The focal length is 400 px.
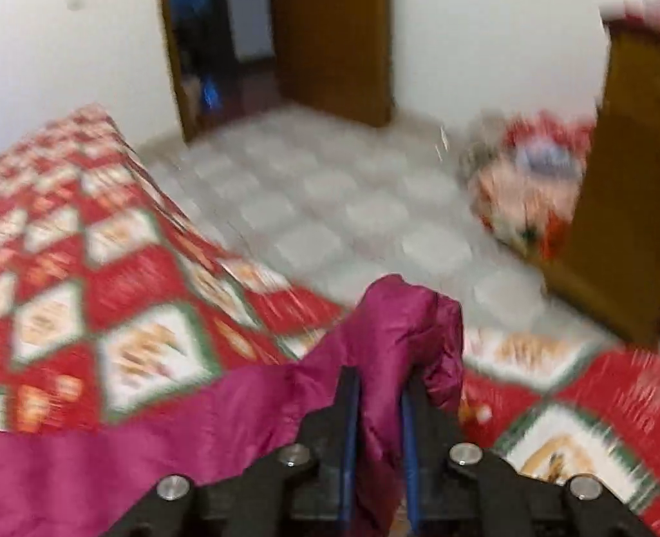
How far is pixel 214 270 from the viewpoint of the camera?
0.382m

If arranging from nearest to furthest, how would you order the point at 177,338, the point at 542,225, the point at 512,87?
the point at 177,338 → the point at 542,225 → the point at 512,87

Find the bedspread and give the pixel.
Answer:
[33, 258]

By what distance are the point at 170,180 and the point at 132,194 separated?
1.461 metres

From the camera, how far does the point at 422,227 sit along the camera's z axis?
1292mm

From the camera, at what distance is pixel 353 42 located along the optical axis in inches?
69.92

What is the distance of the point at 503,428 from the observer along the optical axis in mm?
188

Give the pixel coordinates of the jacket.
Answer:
[65,484]

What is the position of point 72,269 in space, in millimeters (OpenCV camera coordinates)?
(-269, -1, 347)

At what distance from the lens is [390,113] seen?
189.8 centimetres

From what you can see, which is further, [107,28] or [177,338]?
[107,28]

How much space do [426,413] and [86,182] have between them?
23.54 inches

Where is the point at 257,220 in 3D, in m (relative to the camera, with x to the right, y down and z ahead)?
(-0.265, -0.173, 1.421)

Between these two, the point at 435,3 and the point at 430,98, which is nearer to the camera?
the point at 435,3

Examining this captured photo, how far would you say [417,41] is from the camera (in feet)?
5.120

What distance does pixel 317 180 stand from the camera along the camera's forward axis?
1600 millimetres

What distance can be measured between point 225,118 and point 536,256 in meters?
2.113

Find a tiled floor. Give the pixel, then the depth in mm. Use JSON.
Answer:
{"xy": [322, 200], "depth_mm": 1474}

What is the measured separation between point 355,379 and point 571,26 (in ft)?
4.771

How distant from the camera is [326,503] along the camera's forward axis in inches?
2.52
